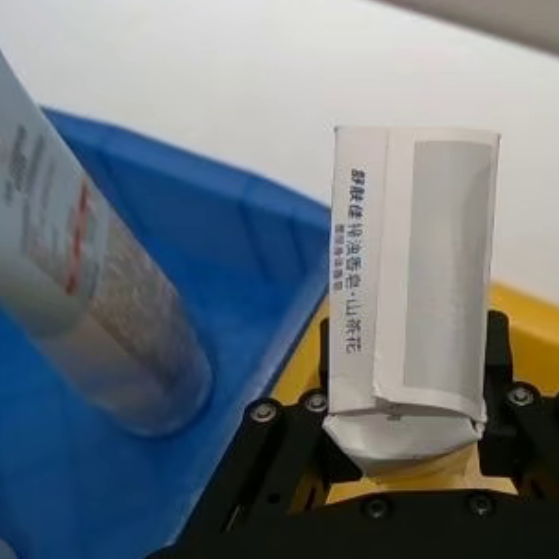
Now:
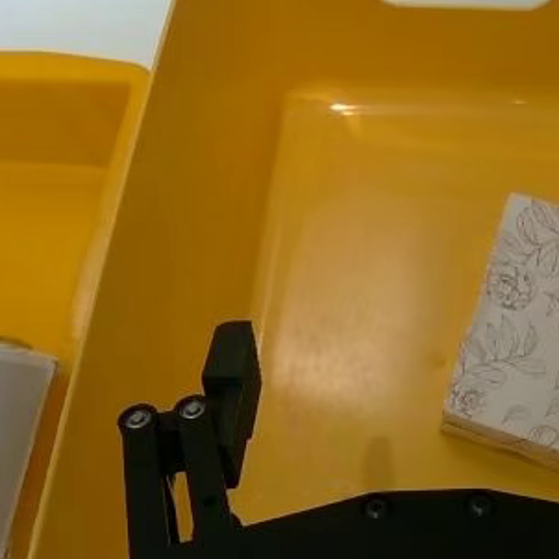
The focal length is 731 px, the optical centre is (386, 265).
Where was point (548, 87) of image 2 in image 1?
out of view
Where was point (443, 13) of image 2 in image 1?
out of view
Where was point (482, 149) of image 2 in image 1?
out of view
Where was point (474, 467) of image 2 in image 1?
out of view
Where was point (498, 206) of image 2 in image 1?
out of view
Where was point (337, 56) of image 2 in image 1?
out of view
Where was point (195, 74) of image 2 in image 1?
out of view
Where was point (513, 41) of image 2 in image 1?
out of view
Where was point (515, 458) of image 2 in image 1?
out of view
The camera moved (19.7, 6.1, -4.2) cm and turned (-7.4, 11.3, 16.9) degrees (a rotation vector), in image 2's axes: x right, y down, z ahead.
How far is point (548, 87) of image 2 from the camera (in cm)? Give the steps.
In image 1: out of view, so can't triangulate
Depth by eye ≈ 34.7 cm
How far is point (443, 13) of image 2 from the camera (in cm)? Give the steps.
In image 1: out of view, so can't triangulate
Depth by eye ≈ 31.3 cm
